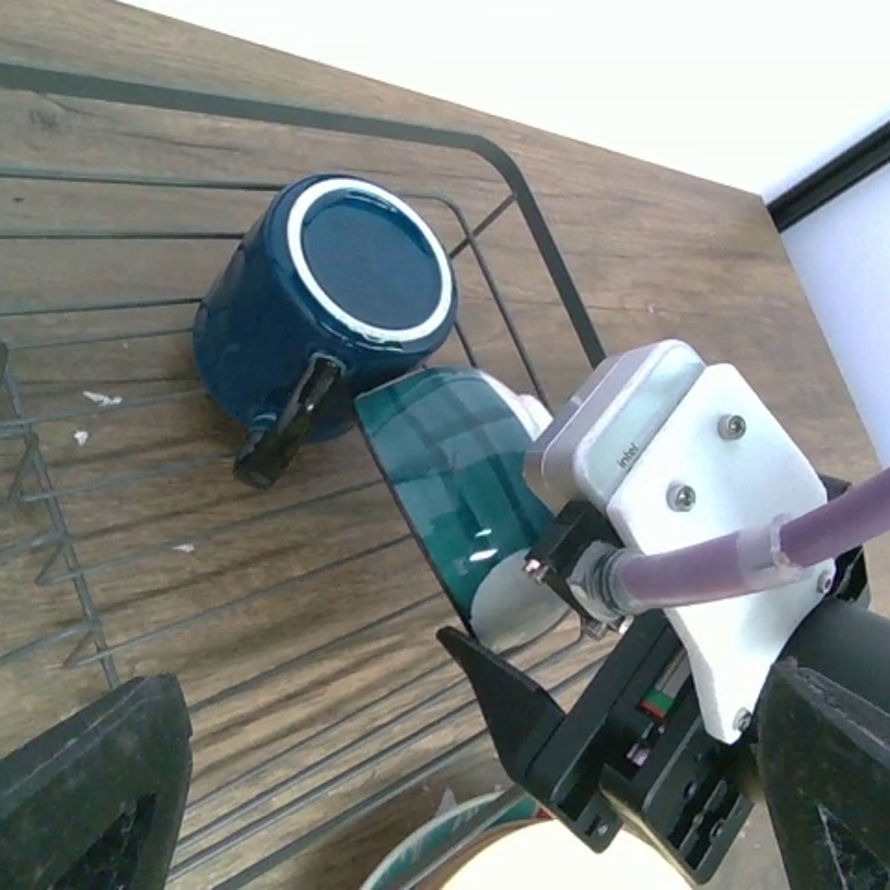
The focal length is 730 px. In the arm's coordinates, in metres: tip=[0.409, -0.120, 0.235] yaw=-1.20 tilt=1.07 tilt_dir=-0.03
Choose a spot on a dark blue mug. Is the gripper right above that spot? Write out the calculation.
Dark blue mug: at (332, 301)
Going straight down, the gripper lands at: (112, 798)
Offset right in the image ≈ 0.018 m
Offset up in the image ≈ 0.156 m
Image right, in the arm's axes = (cos(yaw), sin(yaw)) = (cos(-1.20), sin(-1.20)) = (0.362, -0.932)
Image up, in the arm's axes = (-sin(yaw), cos(yaw)) = (0.932, 0.362)
Move = offset right × image right + offset up × image up = 0.018 × (0.362, -0.932) + 0.156 × (0.932, 0.362) = (0.152, 0.040) m
Target = tip + move = (0.409, -0.120) + (0.152, 0.040) = (0.561, -0.080) m
Length of the move = √(0.152² + 0.040²) = 0.157 m
Lined up (within 0.02 m)? 0.157 ≥ 0.02, so no
